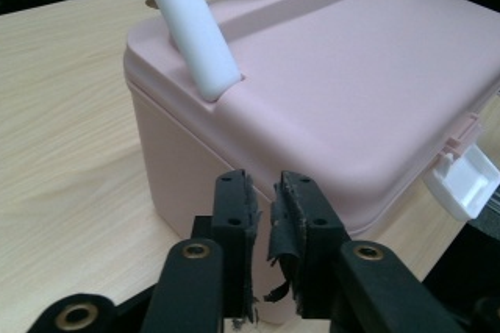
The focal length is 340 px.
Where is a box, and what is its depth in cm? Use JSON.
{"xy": [375, 69], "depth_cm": 16.0}
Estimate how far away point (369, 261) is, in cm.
6.8
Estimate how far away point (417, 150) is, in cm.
13.9
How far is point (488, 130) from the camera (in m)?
0.387
